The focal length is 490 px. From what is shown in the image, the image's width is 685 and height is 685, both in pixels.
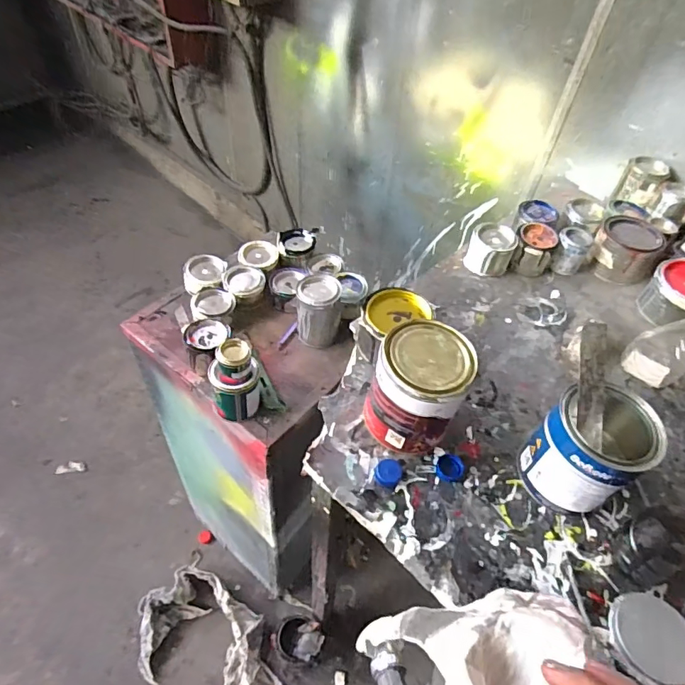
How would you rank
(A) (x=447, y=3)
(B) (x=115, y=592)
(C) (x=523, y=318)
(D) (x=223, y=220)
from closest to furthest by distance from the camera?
(C) (x=523, y=318), (A) (x=447, y=3), (B) (x=115, y=592), (D) (x=223, y=220)

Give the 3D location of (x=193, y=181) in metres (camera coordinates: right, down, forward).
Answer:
(-0.714, -0.772, 2.356)

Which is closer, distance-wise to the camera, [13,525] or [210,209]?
[13,525]

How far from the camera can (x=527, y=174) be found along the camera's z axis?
1.12m

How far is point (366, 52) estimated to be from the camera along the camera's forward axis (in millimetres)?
1249

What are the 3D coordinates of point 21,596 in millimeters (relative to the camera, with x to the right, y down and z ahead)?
(-907, 719, 1392)

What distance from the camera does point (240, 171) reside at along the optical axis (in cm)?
200.4

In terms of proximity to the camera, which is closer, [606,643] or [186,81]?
[606,643]

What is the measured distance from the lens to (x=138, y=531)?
59.09 inches

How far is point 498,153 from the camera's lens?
1.15 metres

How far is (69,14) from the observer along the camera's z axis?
2.25 metres

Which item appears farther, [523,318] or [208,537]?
[208,537]

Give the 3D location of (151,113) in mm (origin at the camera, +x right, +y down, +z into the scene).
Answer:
(-847, -1016, 2181)

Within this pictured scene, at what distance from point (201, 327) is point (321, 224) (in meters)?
1.17

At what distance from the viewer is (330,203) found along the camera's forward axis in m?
1.71

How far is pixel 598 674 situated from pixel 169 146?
8.114 feet

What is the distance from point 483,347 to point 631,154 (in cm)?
56.1

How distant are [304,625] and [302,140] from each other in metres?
1.41

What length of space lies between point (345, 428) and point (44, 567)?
1.32m

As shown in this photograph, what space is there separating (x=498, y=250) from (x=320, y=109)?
0.92 m

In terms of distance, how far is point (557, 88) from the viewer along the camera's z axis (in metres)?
0.99

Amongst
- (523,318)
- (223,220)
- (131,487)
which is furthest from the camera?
(223,220)

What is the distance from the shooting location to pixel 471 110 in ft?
3.72
